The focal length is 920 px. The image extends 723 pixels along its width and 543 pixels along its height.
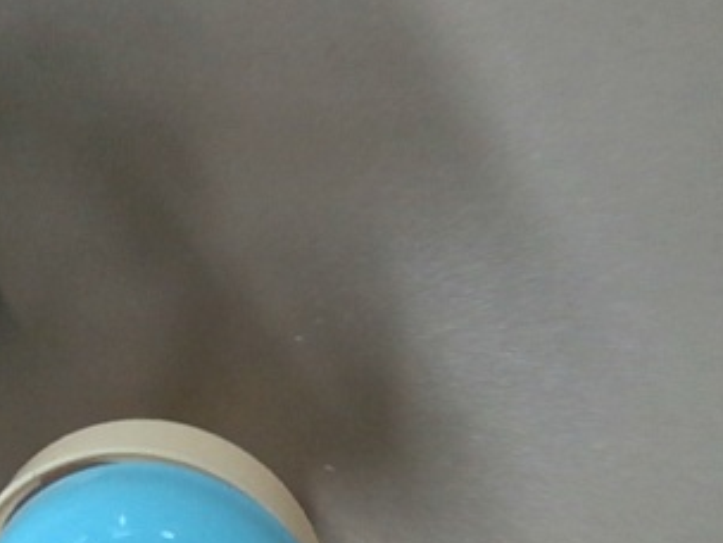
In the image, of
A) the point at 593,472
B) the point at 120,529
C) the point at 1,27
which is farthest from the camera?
the point at 593,472

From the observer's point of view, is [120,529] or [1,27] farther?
[1,27]

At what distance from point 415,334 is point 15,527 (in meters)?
0.086

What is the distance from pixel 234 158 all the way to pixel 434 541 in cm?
8.7

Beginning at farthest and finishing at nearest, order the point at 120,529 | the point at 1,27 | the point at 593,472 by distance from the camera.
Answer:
the point at 593,472
the point at 1,27
the point at 120,529

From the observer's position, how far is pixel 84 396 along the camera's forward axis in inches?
7.16

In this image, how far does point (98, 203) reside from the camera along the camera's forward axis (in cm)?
17.7

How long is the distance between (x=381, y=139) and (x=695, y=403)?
0.263 ft

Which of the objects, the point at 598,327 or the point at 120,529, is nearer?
the point at 120,529

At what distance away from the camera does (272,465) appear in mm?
187

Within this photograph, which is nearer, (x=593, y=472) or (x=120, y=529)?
(x=120, y=529)

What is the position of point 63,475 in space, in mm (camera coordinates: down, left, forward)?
(33, 48, 142)

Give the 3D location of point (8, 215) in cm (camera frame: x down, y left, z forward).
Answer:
(-1.1, 7.1, 17.6)

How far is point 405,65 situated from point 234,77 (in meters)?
0.033

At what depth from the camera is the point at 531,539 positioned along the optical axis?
0.634 ft

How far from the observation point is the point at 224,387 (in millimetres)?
184

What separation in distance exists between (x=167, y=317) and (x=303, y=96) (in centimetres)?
5.1

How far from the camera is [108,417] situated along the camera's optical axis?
183 millimetres

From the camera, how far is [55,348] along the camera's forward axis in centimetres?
18.0

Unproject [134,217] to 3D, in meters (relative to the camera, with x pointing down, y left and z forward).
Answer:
(-0.011, 0.045, 0.178)

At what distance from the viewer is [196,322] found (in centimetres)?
18.2

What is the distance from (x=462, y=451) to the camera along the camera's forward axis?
0.623 feet

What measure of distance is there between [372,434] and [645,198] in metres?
0.069
